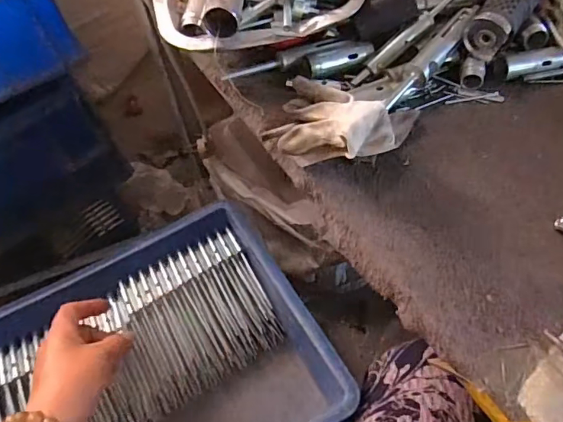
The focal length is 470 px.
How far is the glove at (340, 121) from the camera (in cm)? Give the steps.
Edge pixels: (283, 107), (401, 145)
Physical size ≈ 10.3 cm
Apparent size = √((401 − 283)² + (145 − 107)²) = 124 px
Distance from the camera = focal length × physical size / apparent size = 470 × 10.3 / 124 = 39.0 cm
